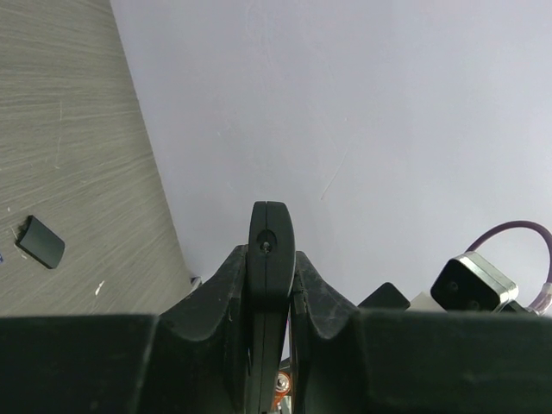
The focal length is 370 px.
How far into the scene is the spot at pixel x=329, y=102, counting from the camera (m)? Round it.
~0.72 metres

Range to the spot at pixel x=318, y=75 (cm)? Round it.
~70 centimetres

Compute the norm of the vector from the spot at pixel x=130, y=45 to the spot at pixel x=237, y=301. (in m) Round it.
~0.74 metres

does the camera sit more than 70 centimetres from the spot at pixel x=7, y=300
no

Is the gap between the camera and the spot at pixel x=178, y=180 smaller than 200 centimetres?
yes

